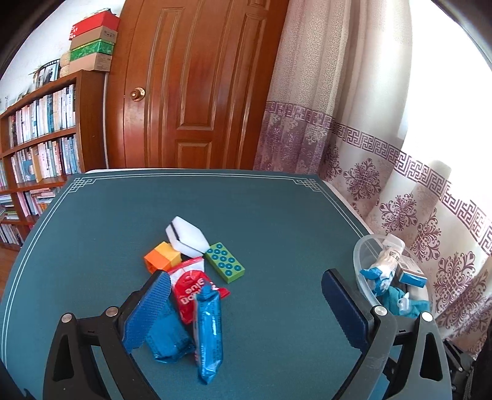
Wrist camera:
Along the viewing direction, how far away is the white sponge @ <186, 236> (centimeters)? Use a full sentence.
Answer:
In camera coordinates, the white sponge @ <186, 236> has a depth of 23.4cm.
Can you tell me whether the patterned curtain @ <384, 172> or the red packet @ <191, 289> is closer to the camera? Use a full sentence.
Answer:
Weighing the patterned curtain @ <384, 172> against the red packet @ <191, 289> for camera distance, the nearer is the red packet.
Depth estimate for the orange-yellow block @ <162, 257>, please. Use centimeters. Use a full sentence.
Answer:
Seen from the camera, the orange-yellow block @ <162, 257> lies at a depth of 21.8cm.
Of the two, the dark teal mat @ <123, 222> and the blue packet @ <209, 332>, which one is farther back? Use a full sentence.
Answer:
Checking the dark teal mat @ <123, 222> against the blue packet @ <209, 332>, the farther from the camera turns out to be the dark teal mat.
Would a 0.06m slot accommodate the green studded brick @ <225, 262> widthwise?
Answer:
Yes
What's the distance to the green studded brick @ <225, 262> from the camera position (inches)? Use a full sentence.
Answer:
The camera is separated from the green studded brick @ <225, 262> by 10.0in.
